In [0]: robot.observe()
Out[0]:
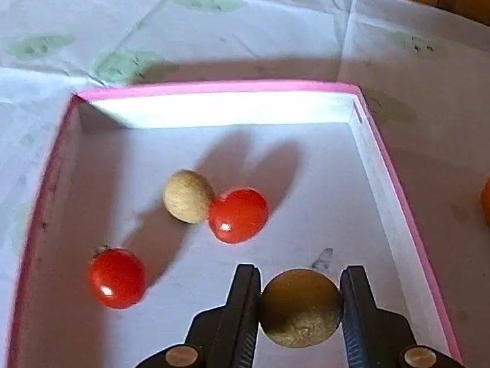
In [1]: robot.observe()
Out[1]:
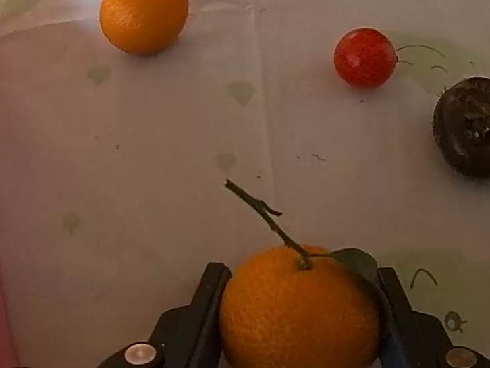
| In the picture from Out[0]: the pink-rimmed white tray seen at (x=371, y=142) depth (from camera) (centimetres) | 24 |
